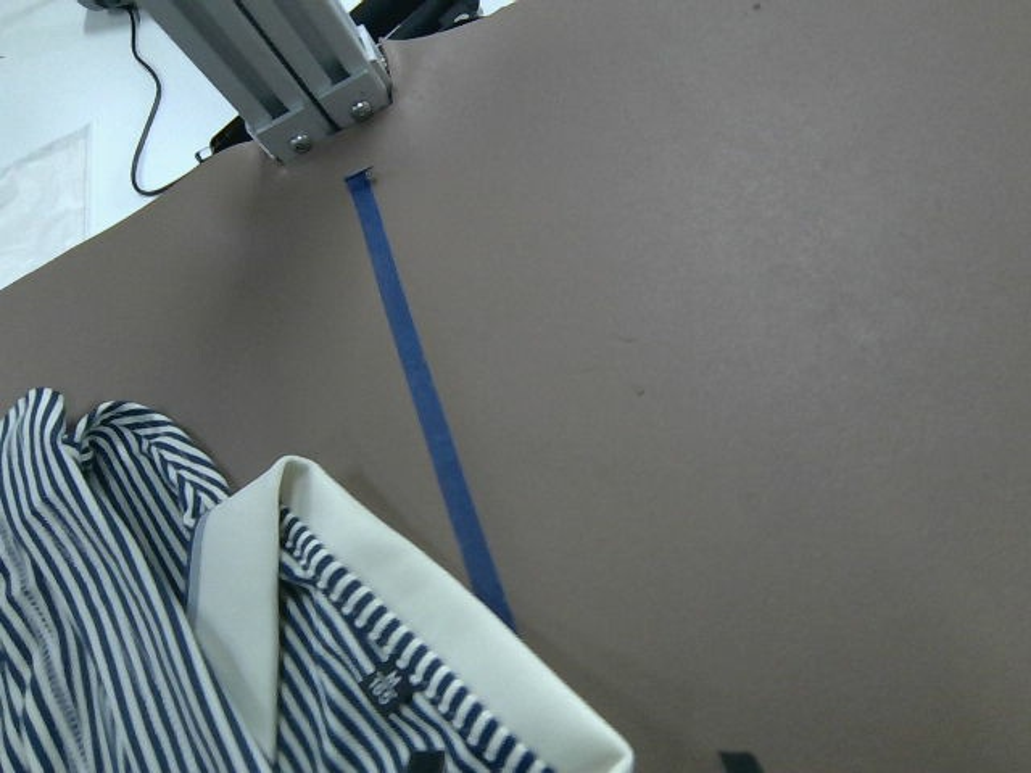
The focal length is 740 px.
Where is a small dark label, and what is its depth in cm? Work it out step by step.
Pixel: (389, 688)
Endpoints: (371, 700), (406, 674)
Apparent size = sqrt((406 - 371)**2 + (700 - 674)**2) = 44 px
Physical size ~ 1.4 cm
Distance = focal length * physical size / apparent size = 740 * 1.4 / 44 = 23.5 cm
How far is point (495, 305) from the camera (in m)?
0.293
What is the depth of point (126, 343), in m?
0.352
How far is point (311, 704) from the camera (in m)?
0.250
